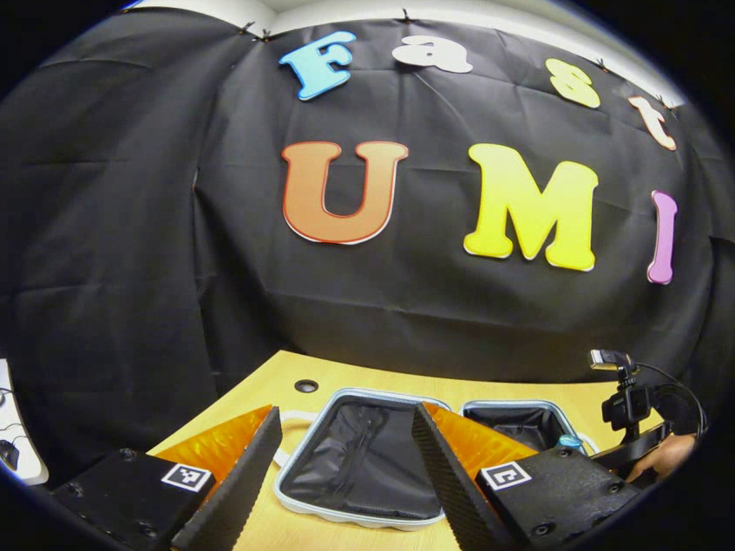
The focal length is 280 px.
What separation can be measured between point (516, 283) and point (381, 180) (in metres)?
0.41

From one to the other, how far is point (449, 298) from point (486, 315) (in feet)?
0.33

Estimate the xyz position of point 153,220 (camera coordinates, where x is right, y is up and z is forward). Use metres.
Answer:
(-0.544, 0.172, 0.546)

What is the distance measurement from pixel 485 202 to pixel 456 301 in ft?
0.86

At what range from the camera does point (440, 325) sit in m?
0.61

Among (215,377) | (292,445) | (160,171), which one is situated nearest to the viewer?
(292,445)

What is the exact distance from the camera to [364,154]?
610mm

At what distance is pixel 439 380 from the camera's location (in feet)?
2.07

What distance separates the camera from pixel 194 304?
0.68 metres

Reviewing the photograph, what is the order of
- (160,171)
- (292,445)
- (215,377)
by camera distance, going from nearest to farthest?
1. (292,445)
2. (160,171)
3. (215,377)

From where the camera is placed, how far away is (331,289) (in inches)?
25.99

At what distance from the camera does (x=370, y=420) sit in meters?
0.43

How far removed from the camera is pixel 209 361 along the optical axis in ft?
2.42

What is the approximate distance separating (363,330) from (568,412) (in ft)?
1.93

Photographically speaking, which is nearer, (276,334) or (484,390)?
(484,390)

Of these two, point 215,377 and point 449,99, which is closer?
point 449,99

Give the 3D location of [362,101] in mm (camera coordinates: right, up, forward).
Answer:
(-6, 521, 595)

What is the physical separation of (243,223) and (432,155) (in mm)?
505

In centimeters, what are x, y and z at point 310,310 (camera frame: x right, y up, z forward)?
(-14.3, -9.8, 67.7)

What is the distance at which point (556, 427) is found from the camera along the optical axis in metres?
0.35

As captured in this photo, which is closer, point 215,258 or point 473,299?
point 473,299

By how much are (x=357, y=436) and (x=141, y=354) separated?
0.62 meters

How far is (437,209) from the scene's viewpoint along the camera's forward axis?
589 mm
